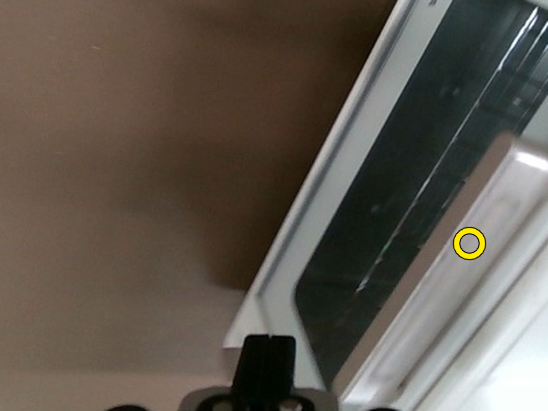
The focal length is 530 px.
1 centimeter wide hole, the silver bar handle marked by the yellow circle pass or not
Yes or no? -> no
